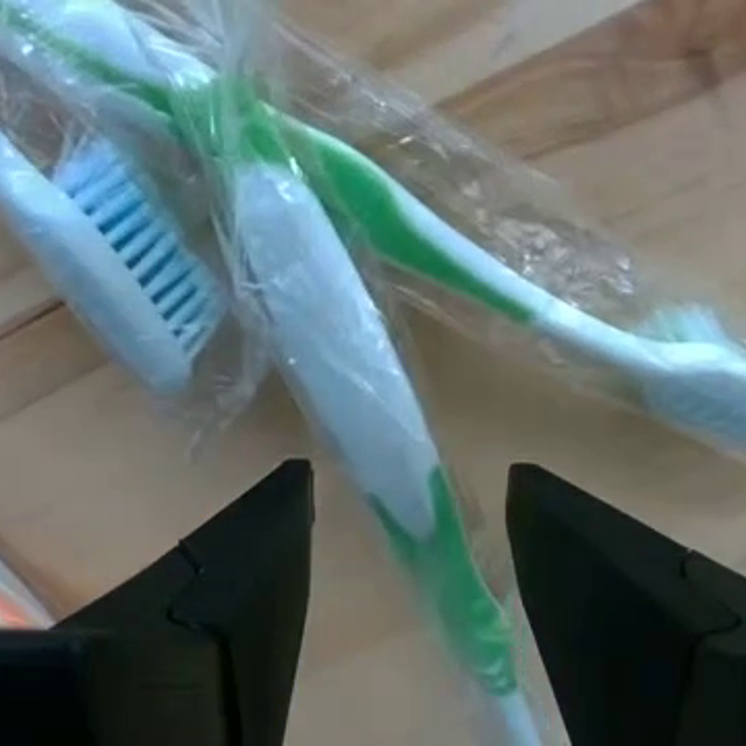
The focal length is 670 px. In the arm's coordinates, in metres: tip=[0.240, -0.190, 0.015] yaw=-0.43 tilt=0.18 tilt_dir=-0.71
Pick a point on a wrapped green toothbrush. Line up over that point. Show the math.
Wrapped green toothbrush: pixel (361, 417)
Going straight down, the gripper lands at: (406, 495)
Gap right in the picture ≈ -0.009 m
Gap up in the picture ≈ 0.020 m
Picture right, in the arm's axes = (cos(yaw), sin(yaw)) = (cos(-0.43), sin(-0.43)) = (0.909, -0.417)
Picture up, in the arm's axes = (-sin(yaw), cos(yaw)) = (0.417, 0.909)
Move = gap right × picture right + gap up × picture up = -0.009 × (0.909, -0.417) + 0.020 × (0.417, 0.909) = (0.000, 0.022) m
Goal = tip + move = (0.240, -0.190) + (0.000, 0.022) = (0.240, -0.168) m
Length of the move = √(0.000² + 0.022²) = 0.022 m
Lined up before moving (within 0.02 m)? 0.022 ≥ 0.02, so no
